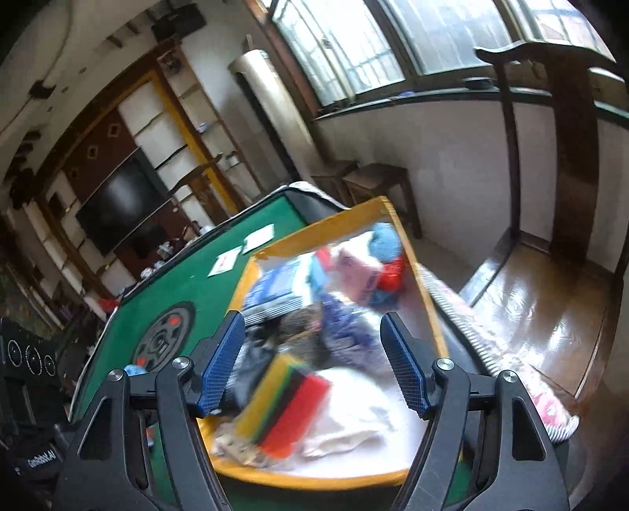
dist the point at (153, 135) to the point at (319, 382) in feet? A rough figure will do.
Answer:
10 feet.
What is the distance between the point at (455, 372) and the point at (243, 197), measured point to point in feet? A rough figure will do.
Answer:
9 feet.
How far is the point at (330, 99) from where the picture was taken in feet? A rough figure will do.
Answer:
6 feet.
distance from camera to the point at (243, 197) in feet? A rough figure will do.
Answer:
8 feet.
The point at (319, 382): more than 0.34 feet from the lens or not? (Y/N)
Answer:
Y.
